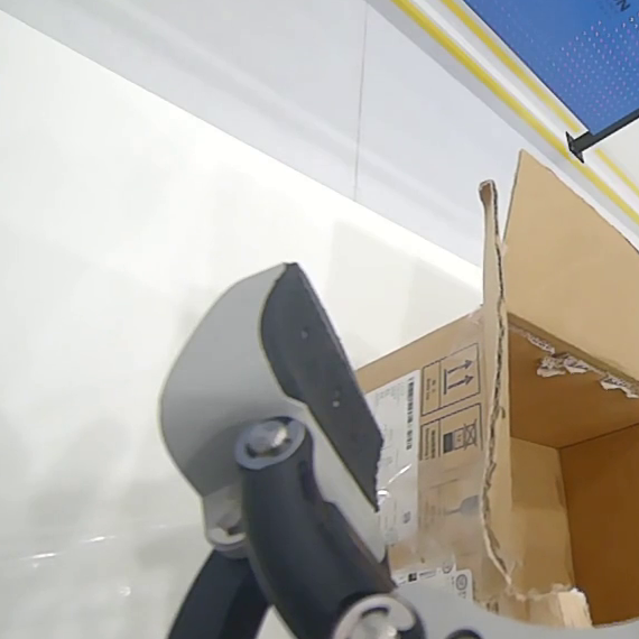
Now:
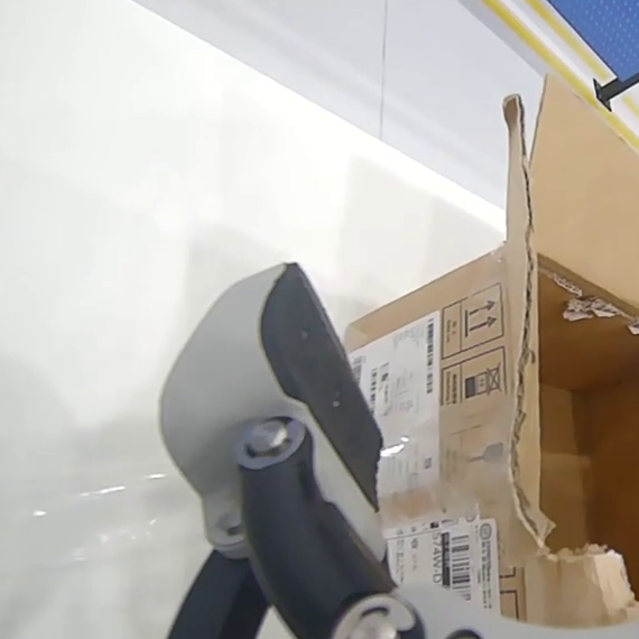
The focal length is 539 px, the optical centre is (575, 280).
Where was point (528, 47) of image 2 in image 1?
[502, 103]
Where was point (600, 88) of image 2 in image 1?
[572, 140]
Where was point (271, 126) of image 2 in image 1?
[248, 189]
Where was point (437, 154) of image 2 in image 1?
[412, 206]
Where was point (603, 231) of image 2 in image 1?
[567, 286]
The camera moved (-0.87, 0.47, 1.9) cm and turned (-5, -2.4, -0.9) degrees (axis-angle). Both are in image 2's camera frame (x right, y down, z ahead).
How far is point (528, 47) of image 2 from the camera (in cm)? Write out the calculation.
Same point in image 1: (502, 103)
Lens distortion: small
With the camera's turn undone = (502, 103) rotated by (5, 2.4, 0.9) degrees = (526, 49)
Shift in x = 526 - 528 = -2 px, too small to triangulate
Depth: about 231.7 cm
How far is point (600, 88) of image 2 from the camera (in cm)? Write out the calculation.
Same point in image 1: (572, 140)
Lens distortion: small
With the camera's turn undone = (572, 140) rotated by (5, 2.4, 0.9) degrees = (597, 89)
Shift in x = 597 - 600 = -3 px, too small to triangulate
Depth: about 270.4 cm
